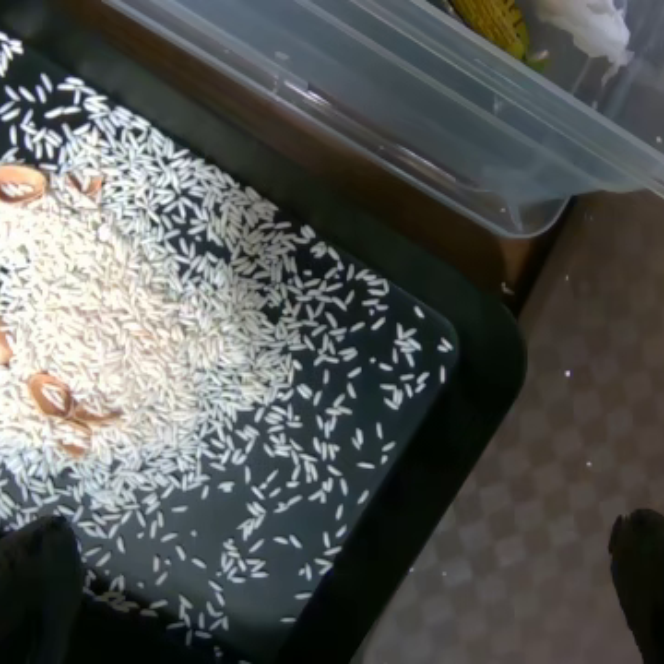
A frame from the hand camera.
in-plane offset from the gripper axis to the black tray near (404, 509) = right by 2.5 centimetres and down by 9.3 centimetres
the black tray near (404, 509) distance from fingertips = 14.6 centimetres
